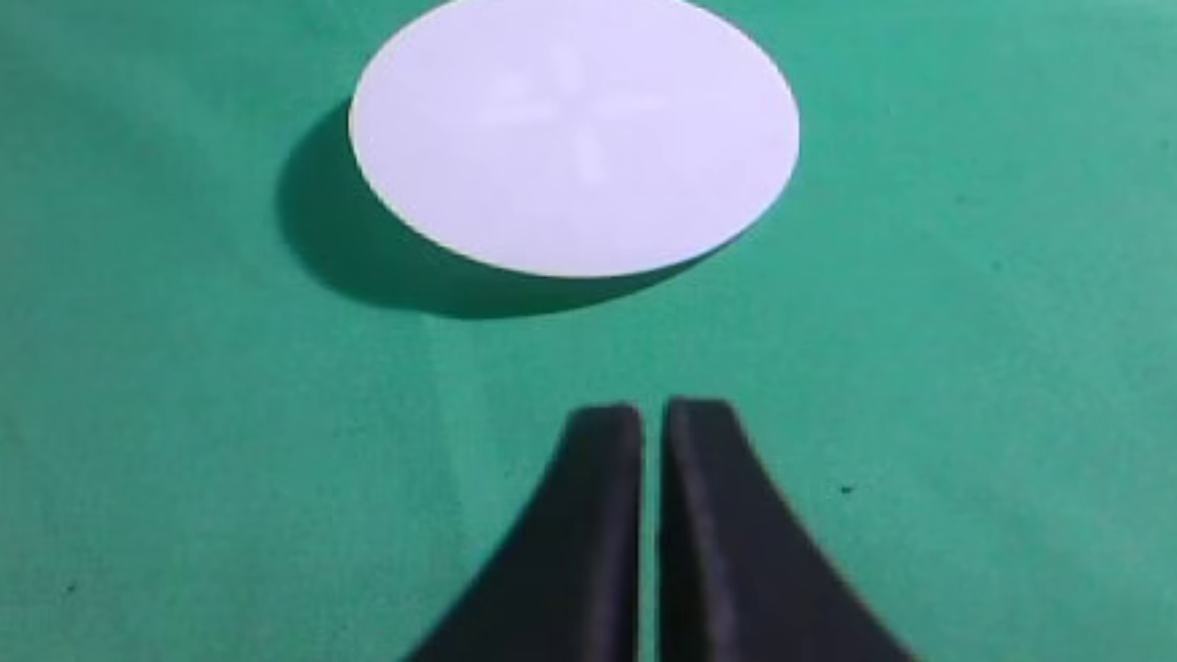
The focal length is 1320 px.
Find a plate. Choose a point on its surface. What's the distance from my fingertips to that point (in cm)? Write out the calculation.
Where the fingertips would meet: pixel (657, 503), depth ≈ 12.0 cm
Plate: pixel (572, 129), depth ≈ 34.6 cm
Ahead = object depth − fingertip depth = 34.6 − 12.0 = 22.6 cm
Right of the fingertips ≈ -1.8 cm
Down from the fingertips ≈ -3.9 cm
Straight-line distance = √(ahead² + right² + down²) = √(22.6² + (-1.8)² + (-3.9)²) = 23.0 cm
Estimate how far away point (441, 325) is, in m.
0.304
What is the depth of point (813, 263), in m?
0.310
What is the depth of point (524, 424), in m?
0.281
